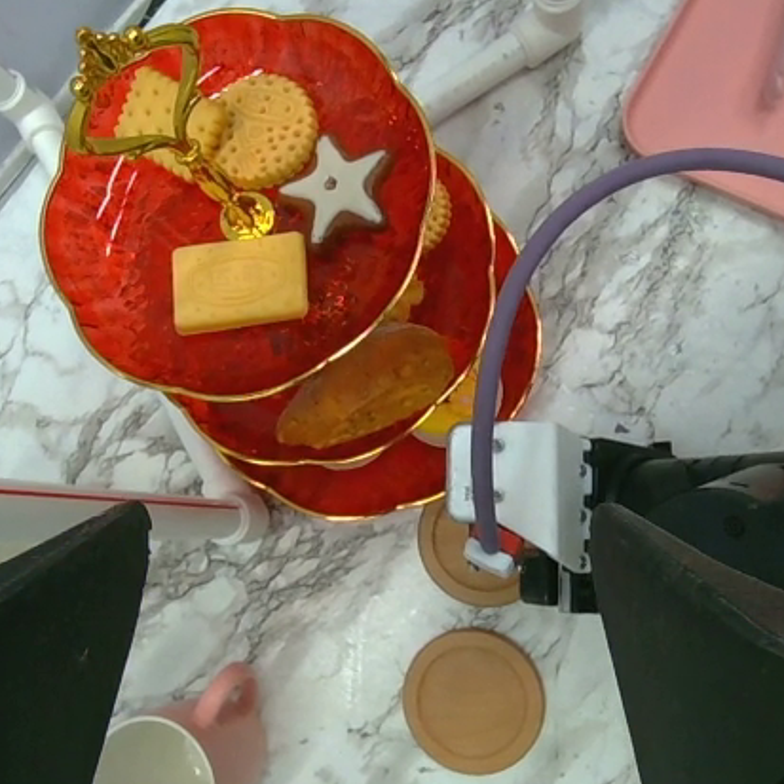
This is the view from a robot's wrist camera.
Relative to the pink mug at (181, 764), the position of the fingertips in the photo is higher.
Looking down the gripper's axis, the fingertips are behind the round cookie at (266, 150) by 20 cm.
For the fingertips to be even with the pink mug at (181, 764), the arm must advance 6 cm.
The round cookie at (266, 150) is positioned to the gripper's left.
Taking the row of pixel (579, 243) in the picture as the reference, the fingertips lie below it.
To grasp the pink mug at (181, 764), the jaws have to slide left.
